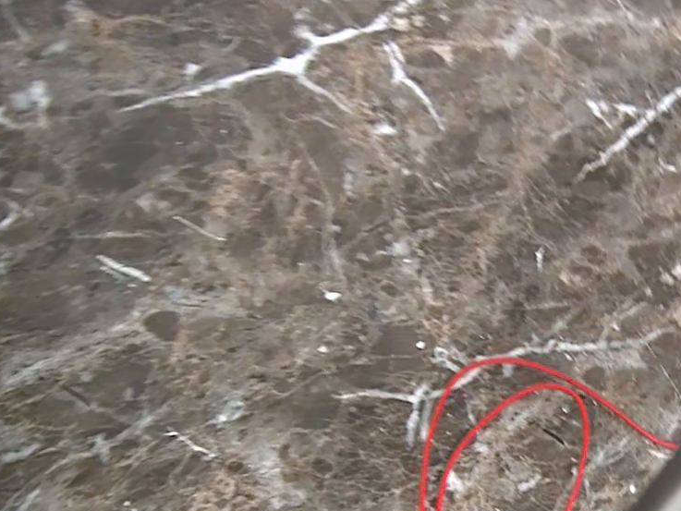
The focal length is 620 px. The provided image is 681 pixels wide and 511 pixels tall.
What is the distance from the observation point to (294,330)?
37.3 centimetres

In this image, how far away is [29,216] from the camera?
1.296 feet

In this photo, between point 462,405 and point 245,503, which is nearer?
point 245,503

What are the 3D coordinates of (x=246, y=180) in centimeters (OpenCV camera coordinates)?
(-4.8, -3.8, 41.2)

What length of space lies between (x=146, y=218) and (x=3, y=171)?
0.224ft

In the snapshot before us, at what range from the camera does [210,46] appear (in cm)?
45.0

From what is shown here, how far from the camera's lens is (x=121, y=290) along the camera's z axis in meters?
0.380

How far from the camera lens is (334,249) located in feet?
1.301

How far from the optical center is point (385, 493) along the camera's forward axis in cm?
33.4

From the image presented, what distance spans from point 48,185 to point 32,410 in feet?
0.376

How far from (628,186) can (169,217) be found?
29.9 cm

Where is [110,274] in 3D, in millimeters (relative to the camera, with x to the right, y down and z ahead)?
(-111, 14, 382)

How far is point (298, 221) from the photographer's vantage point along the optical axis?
40.3 centimetres

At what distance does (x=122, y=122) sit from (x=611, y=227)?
0.303 m

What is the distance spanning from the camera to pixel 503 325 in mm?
379

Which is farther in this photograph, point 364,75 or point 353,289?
point 364,75

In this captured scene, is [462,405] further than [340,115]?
No

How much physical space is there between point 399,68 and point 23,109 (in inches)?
8.30

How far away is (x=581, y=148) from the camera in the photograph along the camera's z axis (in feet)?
1.454

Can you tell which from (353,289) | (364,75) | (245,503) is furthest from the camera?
(364,75)

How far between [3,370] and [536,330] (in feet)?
0.900

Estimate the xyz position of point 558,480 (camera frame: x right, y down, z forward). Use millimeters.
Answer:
(125, 124, 337)

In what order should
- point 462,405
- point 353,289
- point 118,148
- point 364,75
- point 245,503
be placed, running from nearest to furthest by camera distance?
point 245,503, point 462,405, point 353,289, point 118,148, point 364,75
